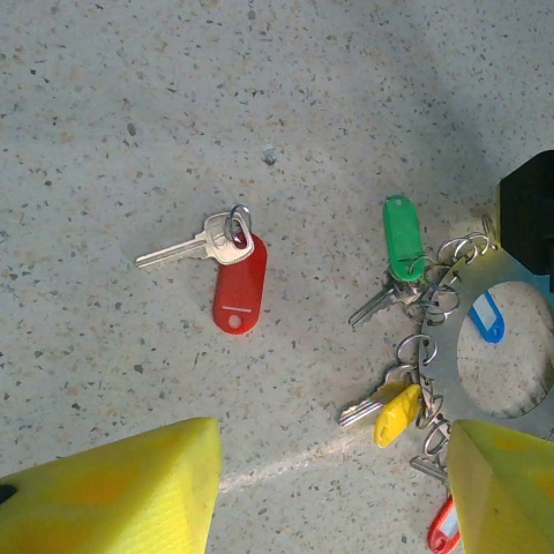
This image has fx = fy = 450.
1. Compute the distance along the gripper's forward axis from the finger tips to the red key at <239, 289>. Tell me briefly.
The red key at <239, 289> is 119 mm ahead.
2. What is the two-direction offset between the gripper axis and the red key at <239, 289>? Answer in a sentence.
It's 45 mm left and 29 mm down in the gripper's frame.
